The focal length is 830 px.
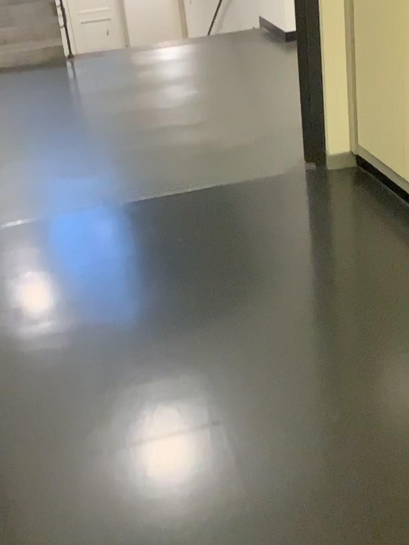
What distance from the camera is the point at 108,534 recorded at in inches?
81.6

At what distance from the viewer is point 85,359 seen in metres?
2.81

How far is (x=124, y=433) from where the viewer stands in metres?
2.43

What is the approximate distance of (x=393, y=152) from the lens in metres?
3.60

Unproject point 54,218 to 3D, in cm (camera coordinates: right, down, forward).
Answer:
(-72, -26, 399)

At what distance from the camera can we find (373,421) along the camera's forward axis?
233cm

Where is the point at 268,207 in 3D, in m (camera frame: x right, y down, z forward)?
(0.30, -0.31, 3.84)

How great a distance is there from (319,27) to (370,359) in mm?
1903

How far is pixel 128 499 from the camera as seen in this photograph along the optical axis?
218cm

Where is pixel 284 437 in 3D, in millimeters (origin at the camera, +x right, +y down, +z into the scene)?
(222, 454, 2320)

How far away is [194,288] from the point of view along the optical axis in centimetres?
318

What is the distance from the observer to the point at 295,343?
274 centimetres

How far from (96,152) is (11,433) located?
267 centimetres

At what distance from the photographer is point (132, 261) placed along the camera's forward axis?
3.46 m
